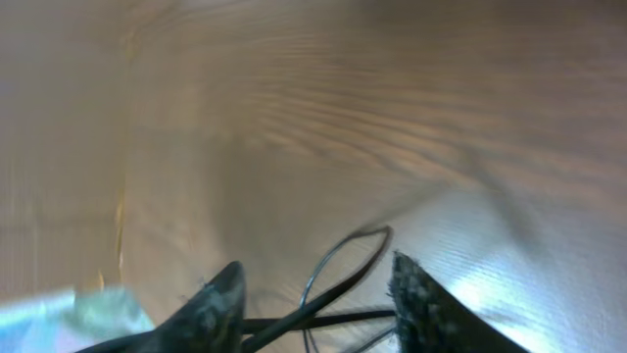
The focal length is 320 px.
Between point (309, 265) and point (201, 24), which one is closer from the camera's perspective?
point (309, 265)

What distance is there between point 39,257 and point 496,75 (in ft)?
3.21

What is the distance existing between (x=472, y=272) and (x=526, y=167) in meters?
0.09

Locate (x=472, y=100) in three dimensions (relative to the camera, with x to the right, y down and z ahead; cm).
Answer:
(12.5, -5.7, 24.4)

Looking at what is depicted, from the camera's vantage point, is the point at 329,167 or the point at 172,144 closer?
the point at 329,167

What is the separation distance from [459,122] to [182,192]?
1.636 ft

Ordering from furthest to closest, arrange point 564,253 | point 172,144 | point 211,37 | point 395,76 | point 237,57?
1. point 172,144
2. point 211,37
3. point 237,57
4. point 395,76
5. point 564,253

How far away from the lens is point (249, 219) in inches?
17.65

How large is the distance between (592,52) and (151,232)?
764 millimetres

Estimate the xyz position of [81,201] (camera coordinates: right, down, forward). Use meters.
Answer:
(-0.574, 0.066, 0.791)

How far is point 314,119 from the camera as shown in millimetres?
358

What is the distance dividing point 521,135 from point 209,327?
0.24 m

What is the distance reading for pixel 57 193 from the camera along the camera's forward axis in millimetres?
753

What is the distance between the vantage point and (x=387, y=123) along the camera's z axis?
0.29 m

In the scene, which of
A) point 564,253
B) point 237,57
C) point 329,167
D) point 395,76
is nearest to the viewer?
point 564,253

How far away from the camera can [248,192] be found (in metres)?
0.45

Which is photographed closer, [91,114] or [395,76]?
[395,76]

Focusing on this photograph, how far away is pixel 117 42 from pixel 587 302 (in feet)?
3.17

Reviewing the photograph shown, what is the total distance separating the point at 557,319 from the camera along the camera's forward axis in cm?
21.1

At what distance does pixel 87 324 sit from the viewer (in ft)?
2.79

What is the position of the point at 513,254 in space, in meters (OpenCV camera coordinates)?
(0.147, 0.057, 0.228)

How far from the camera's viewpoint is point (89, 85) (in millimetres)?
759

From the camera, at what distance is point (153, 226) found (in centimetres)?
69.6
